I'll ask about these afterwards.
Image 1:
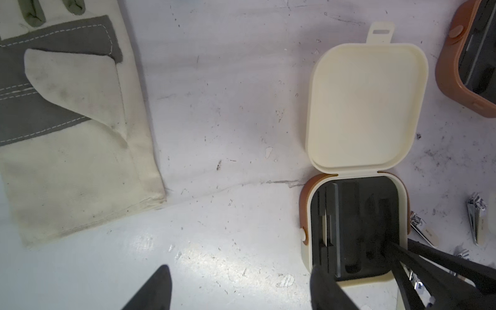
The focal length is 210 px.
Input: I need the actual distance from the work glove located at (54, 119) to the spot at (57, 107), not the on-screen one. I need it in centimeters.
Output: Roughly 1.0 centimeters
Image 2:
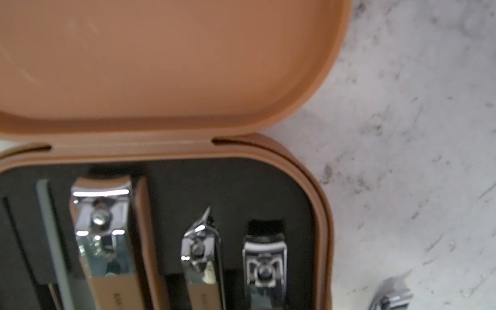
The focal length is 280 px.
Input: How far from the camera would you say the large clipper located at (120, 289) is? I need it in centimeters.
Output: Roughly 8.3 centimeters
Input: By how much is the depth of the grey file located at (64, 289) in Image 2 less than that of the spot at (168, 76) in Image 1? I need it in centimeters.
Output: 11.0 centimeters
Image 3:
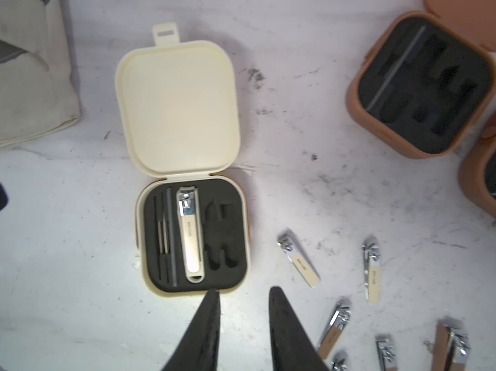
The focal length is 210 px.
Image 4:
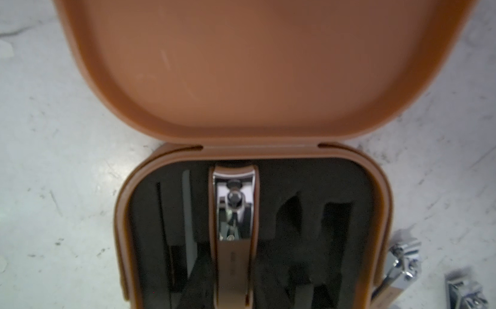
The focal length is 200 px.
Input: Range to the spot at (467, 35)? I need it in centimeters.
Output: Roughly 8.1 centimeters
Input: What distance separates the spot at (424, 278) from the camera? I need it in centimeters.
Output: Roughly 11.8 centimeters
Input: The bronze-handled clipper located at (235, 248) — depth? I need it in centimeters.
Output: Roughly 7.8 centimeters
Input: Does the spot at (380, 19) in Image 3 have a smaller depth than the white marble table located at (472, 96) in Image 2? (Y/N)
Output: N
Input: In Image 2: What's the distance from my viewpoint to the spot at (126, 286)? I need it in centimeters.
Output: Roughly 8.2 centimeters
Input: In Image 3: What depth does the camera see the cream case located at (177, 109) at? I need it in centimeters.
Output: Roughly 19.4 centimeters
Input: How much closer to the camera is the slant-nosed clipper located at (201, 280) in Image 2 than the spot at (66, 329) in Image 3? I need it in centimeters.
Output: 12.9 centimeters
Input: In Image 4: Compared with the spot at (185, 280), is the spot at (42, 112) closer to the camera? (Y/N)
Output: Y
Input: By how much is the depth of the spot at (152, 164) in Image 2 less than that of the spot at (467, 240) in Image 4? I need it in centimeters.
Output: 3.5 centimeters
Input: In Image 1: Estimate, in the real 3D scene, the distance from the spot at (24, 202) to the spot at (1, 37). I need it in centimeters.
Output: Roughly 13.4 centimeters
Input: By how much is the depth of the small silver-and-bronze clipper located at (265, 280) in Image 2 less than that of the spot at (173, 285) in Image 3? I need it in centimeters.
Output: 11.7 centimeters
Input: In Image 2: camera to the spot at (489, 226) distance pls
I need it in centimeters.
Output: Roughly 10.5 centimeters
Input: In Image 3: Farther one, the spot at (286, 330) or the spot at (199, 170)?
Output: The spot at (199, 170)
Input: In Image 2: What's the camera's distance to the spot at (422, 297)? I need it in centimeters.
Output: Roughly 11.2 centimeters
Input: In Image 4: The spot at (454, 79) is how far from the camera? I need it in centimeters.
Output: Roughly 8.6 centimeters
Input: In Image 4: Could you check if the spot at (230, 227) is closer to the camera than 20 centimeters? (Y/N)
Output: Y
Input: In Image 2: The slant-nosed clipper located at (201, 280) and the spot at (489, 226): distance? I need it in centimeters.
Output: Roughly 11.3 centimeters
